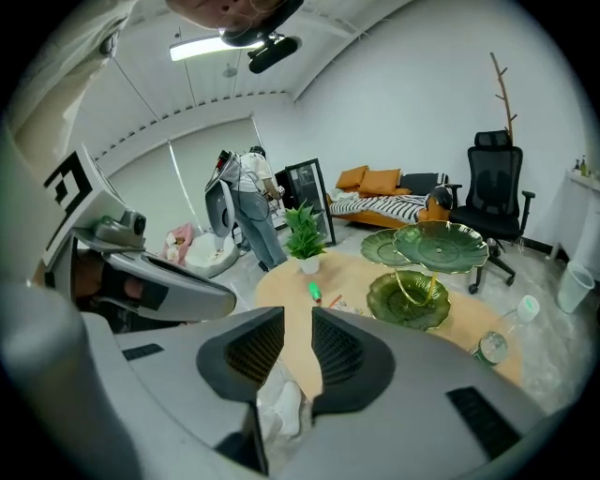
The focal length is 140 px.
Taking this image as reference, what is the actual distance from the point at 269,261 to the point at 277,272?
32.31 inches

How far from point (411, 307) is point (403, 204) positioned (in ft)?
4.378

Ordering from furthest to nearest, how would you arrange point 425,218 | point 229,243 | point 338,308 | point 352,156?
point 229,243
point 352,156
point 425,218
point 338,308

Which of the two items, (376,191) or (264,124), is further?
(264,124)

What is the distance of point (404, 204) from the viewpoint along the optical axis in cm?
125.1

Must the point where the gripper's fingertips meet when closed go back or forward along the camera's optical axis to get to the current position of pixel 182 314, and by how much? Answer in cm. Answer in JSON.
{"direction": "back", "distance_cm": 2.3}

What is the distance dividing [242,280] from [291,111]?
3.502 metres

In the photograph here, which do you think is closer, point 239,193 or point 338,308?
point 338,308

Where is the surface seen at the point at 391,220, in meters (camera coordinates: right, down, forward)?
(0.980, -0.198, 1.328)

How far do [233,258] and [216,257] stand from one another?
289 mm

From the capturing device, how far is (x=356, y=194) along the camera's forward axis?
204.6 centimetres

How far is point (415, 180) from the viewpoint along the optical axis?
1.365m

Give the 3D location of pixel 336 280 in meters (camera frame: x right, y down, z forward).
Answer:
(0.155, 0.168, 0.556)

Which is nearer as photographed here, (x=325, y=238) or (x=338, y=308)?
(x=338, y=308)

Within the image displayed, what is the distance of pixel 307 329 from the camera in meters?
0.394

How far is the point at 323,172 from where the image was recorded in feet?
9.237

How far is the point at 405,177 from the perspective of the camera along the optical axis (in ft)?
4.861

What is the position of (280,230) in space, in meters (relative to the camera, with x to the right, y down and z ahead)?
(-0.376, -0.207, 3.067)

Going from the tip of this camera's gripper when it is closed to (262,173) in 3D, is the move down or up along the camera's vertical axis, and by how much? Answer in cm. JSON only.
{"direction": "up", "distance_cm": 66.6}

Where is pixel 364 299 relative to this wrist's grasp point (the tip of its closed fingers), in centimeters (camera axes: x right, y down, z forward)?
(22.9, 14.8, 32.4)

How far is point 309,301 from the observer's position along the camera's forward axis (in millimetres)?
500

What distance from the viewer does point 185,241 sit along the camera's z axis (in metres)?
2.081

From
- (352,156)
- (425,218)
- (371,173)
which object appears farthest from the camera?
(352,156)

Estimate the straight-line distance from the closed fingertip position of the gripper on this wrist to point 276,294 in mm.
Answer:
520

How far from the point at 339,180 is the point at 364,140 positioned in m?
0.767

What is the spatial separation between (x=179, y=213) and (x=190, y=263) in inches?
50.85

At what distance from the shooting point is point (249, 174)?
1.165 meters
